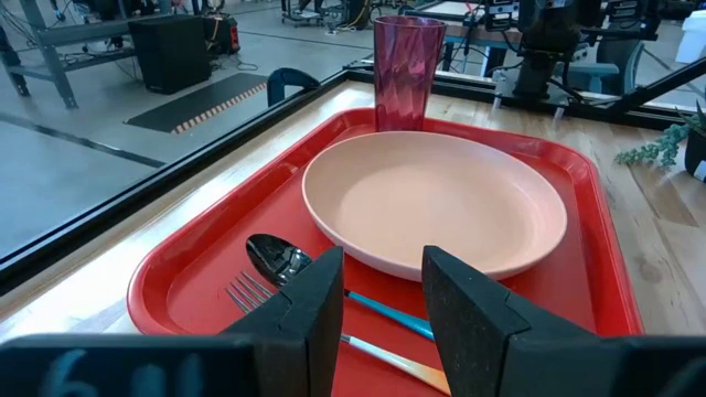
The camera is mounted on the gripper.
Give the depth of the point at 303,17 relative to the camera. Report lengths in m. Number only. 5.868
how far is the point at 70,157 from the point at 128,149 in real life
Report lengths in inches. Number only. 12.1
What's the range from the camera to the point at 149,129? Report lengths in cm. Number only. 245.3
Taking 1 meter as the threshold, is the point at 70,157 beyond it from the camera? yep
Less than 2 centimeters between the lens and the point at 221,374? nope
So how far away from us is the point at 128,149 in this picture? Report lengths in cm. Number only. 219.8
